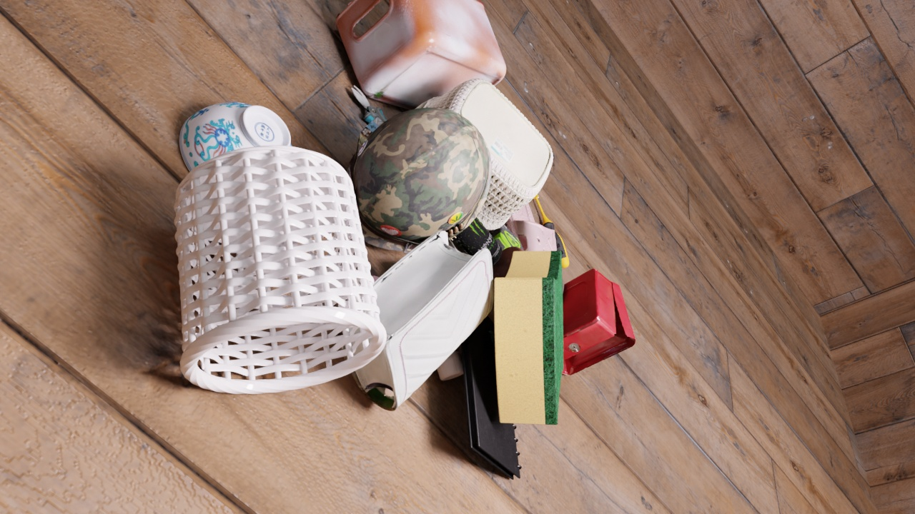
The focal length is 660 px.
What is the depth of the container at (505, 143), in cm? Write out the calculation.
Opposite edges: (461, 84), (526, 204)
Real size parallel to the image plane: about 23.0 cm
Size in pixels = sqrt((526 - 461)^2 + (204 - 84)^2) = 136 px
Distance = focal length * real size / size in pixels = 660 * 23.0 / 136 = 111.6 cm
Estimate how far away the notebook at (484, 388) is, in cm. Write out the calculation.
Opposite edges: (489, 317), (508, 477)
Real size parallel to the image plane: about 22.9 cm
Size in pixels = sqrt((508 - 489)^2 + (477 - 317)^2) = 161 px
Distance = focal length * real size / size in pixels = 660 * 22.9 / 161 = 93.9 cm
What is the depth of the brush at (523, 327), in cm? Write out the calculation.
Opposite edges: (528, 251), (528, 424)
Real size parallel to the image plane: about 24.9 cm
Size in pixels = 424 - 251 = 173 px
Distance = focal length * real size / size in pixels = 660 * 24.9 / 173 = 95.0 cm
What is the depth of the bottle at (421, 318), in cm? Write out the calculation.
Opposite edges: (411, 261), (410, 394)
Real size parallel to the image plane: about 18.9 cm
Size in pixels = sqrt((411 - 410)^2 + (394 - 261)^2) = 133 px
Distance = focal length * real size / size in pixels = 660 * 18.9 / 133 = 93.8 cm
